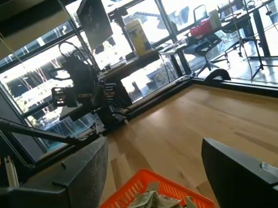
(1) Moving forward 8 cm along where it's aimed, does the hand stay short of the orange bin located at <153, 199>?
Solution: Yes
